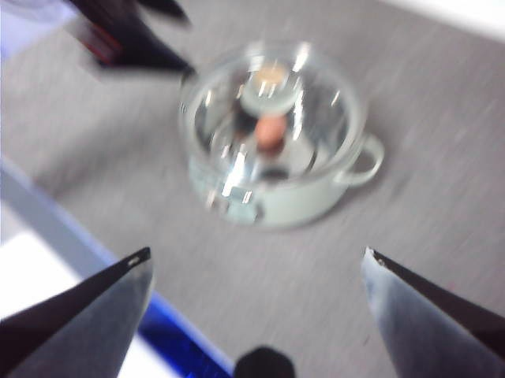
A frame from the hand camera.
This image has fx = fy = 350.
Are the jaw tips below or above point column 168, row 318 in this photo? Above.
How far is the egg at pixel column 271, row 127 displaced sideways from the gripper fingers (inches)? Right 0.7 in.
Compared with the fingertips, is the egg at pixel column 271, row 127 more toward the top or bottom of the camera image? Top.
